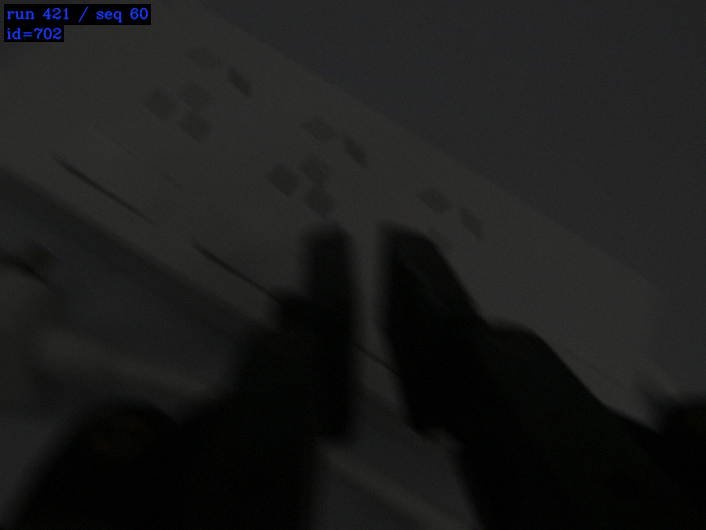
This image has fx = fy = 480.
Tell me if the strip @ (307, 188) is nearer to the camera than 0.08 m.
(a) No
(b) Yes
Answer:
(a) No
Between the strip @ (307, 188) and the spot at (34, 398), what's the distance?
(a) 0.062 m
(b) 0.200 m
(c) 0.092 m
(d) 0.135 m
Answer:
(c) 0.092 m
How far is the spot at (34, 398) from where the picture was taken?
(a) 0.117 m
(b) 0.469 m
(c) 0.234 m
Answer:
(a) 0.117 m
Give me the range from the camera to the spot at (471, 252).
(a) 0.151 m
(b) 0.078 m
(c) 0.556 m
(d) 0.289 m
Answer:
(a) 0.151 m
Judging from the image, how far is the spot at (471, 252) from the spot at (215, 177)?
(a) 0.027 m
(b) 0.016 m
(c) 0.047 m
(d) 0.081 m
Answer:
(d) 0.081 m
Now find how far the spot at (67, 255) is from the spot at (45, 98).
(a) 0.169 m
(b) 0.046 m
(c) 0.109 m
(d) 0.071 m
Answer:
(b) 0.046 m
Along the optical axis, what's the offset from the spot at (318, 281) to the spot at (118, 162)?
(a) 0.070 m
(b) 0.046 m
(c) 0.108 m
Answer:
(b) 0.046 m
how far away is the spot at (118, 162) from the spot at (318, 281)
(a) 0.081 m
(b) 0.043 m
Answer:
(a) 0.081 m
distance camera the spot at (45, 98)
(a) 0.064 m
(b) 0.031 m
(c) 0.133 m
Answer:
(c) 0.133 m
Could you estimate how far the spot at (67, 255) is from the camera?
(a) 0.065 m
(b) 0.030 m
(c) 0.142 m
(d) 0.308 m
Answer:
(c) 0.142 m
